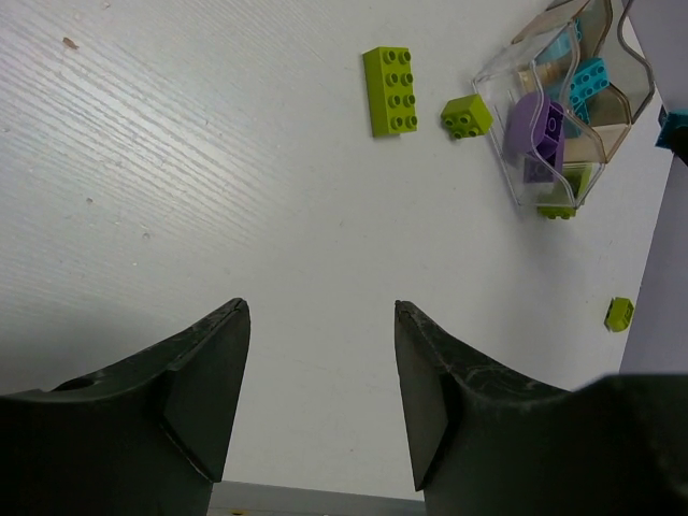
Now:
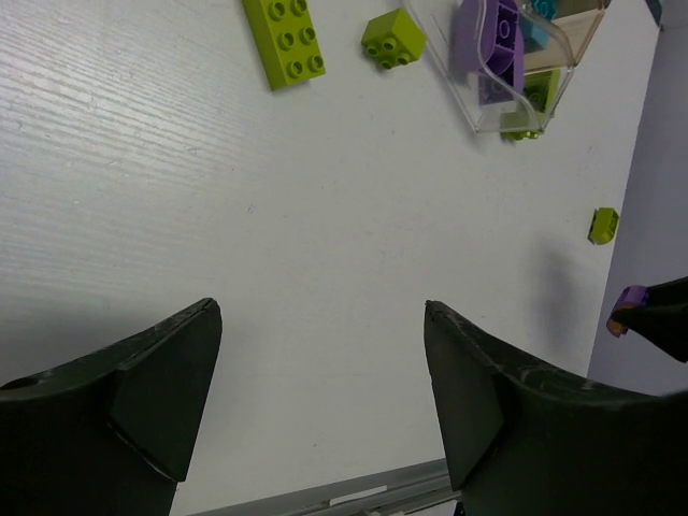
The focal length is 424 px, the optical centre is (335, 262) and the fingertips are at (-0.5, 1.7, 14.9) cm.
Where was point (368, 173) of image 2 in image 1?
[431, 217]
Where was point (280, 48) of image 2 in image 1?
[388, 106]
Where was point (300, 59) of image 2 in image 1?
[401, 116]
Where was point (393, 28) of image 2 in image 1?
[470, 107]
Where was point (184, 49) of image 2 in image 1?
[320, 93]
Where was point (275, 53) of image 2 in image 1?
[384, 109]
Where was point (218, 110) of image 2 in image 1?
[334, 143]
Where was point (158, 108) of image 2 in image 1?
[294, 132]
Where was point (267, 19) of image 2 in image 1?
[383, 84]
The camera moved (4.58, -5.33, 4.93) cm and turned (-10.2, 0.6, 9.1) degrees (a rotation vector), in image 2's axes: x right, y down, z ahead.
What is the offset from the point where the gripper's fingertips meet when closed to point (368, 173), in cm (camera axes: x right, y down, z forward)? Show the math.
Same point in image 1: (431, 217)
Lens distortion: small
With the camera's turn undone = (431, 217) rotated by (10.2, -0.6, -9.1) degrees = (415, 124)
Parallax in y = 124 - 173 = -49 px
Pixels from centre = 124 - 262 = -138 px
Depth = (focal length * move down - pixels from centre * move ahead) / parallax = (424 * (-5.33) - (-138) * 4.93) / (-49) = (-2259.92 - (-680.34)) / (-49) = -1579.58 / (-49) = 32.2 cm
Right of the camera = (x - centre x) * depth / focal length = (368 - 335) * 32.2 / 424 = 2.5 cm
Down from the camera = (y - centre y) * depth / focal length = (173 - 262) * 32.2 / 424 = -6.8 cm
Offset = (right, down, depth) - fingertips = (2.5, -6.8, 32.2) - (-0.5, 1.7, 14.9) = (3.0, -8.5, 17.3) cm
Would the fingertips close on that exact spot? no
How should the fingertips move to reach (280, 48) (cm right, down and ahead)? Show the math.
Same point in image 1: (388, 106)
Lens distortion: small
With the camera's turn undone = (388, 106) rotated by (10.2, -0.6, -9.1) degrees = (354, 7)
Parallax in x = 354 - 280 = 74 px
Pixels from centre = 354 - 335 = 19 px
Depth = (focal length * move right - pixels from centre * move ahead) / parallax = (424 * 4.58 - 19 * 4.93) / 74 = (1941.92 - 93.67) / 74 = 1848.25 / 74 = 25.0 cm
Right of the camera = (x - centre x) * depth / focal length = (280 - 335) * 25.0 / 424 = -3.2 cm
Down from the camera = (y - centre y) * depth / focal length = (48 - 262) * 25.0 / 424 = -12.6 cm
Offset = (right, down, depth) - fingertips = (-3.2, -12.6, 25.0) - (-0.5, 1.7, 14.9) = (-2.7, -14.3, 10.1) cm
Would the fingertips close on that exact spot? no
